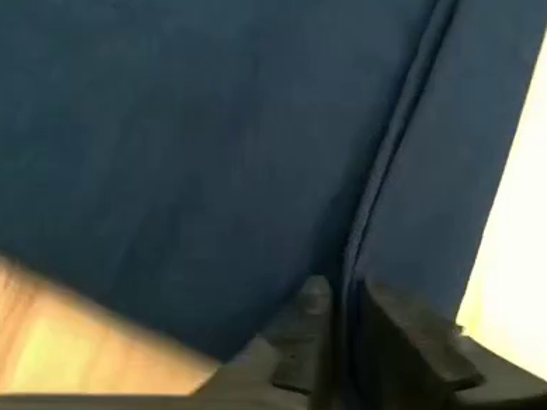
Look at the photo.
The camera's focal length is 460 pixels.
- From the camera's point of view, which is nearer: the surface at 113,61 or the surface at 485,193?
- The surface at 113,61.
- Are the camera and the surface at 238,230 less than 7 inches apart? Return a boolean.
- True
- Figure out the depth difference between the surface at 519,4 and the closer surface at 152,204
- 2.3 inches.
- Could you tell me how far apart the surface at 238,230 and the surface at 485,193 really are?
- 3.3 inches.
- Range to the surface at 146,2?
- 4.0 inches.
